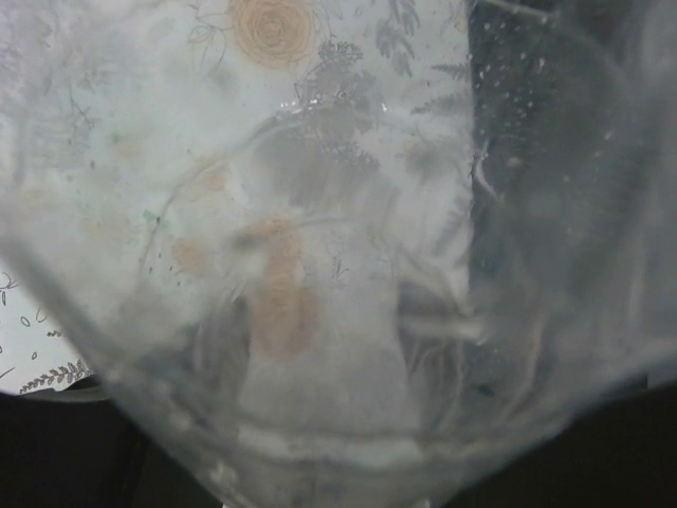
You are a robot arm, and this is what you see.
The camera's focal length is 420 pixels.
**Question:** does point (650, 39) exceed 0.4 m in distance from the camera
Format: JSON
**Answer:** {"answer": false}

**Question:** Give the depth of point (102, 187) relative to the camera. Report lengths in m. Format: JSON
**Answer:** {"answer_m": 0.186}

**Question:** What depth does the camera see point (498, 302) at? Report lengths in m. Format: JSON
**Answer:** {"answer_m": 0.229}

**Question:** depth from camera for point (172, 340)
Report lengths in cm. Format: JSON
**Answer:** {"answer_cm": 18.7}

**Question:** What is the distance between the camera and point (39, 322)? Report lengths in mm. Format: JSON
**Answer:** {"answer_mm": 184}

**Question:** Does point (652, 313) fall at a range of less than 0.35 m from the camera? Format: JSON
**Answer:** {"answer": true}

